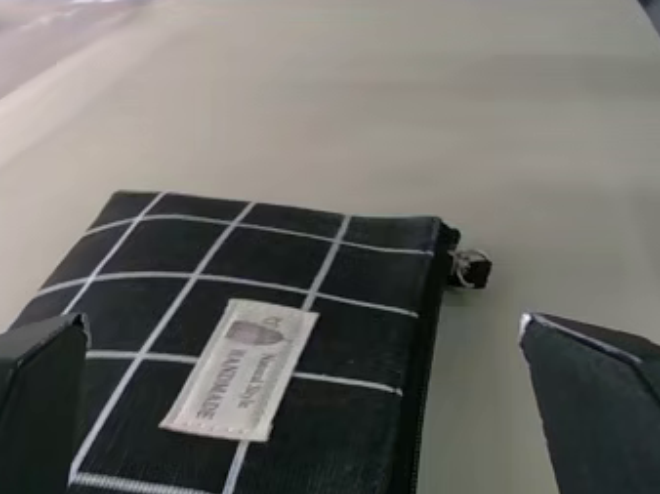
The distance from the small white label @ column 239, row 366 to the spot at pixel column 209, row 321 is 2 centimeters.
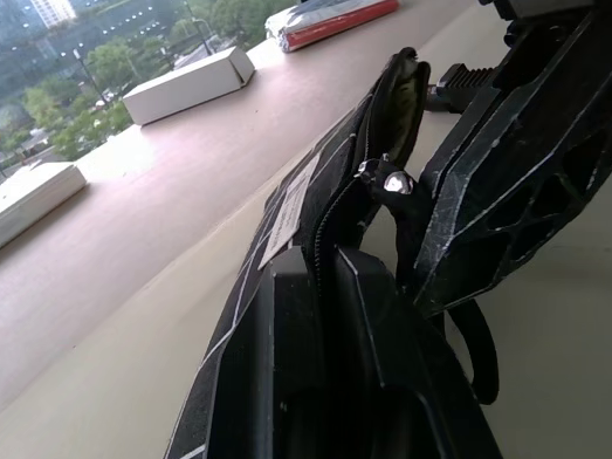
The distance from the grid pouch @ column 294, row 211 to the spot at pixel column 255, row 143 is 25 centimeters.
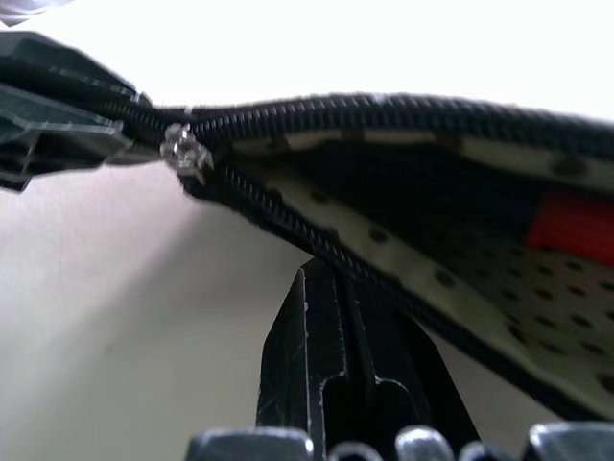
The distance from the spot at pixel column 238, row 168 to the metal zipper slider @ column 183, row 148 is 1 centimeter.
